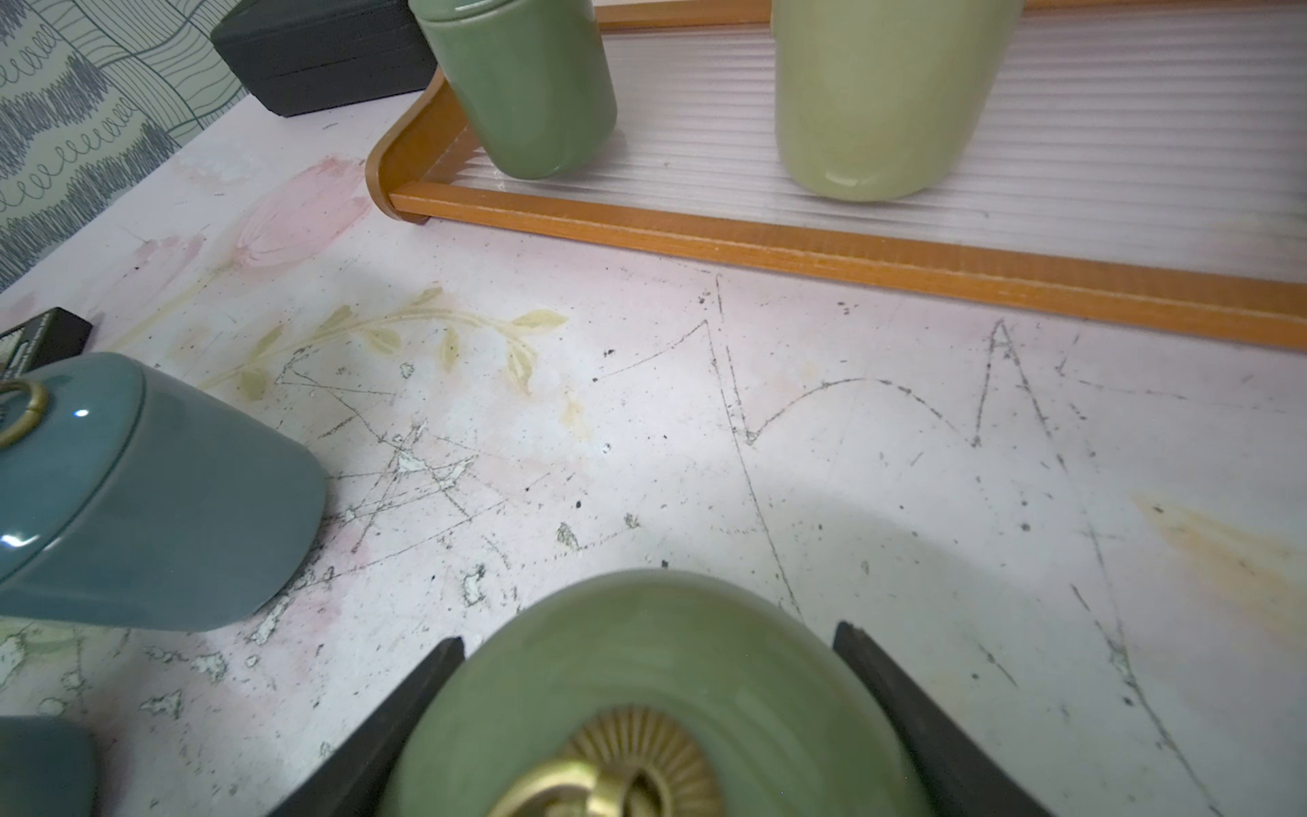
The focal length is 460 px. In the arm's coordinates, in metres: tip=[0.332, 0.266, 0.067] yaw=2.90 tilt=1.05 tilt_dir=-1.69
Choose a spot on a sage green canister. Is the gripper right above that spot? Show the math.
Sage green canister: pixel (519, 52)
Spot straight below the gripper: (685, 679)
Gap right in the image: about -0.049 m
Gap up in the image: about 0.204 m
Image right, in the arm's axes = (cos(yaw), sin(yaw)) = (cos(2.90), sin(2.90)) = (-0.971, 0.239)
Image up, in the arm's axes = (-sin(yaw), cos(yaw)) = (-0.239, -0.971)
Move = gap right * image right + gap up * image up = -0.049 * (-0.971, 0.239) + 0.204 * (-0.239, -0.971) = (-0.001, -0.210) m
Target = tip + move = (0.332, 0.266) + (-0.001, -0.210) = (0.331, 0.056) m
Length of the move = sqrt((-0.001)^2 + (-0.210)^2) = 0.210 m
Lined up (within 0.02 m)? 0.210 >= 0.02, so no
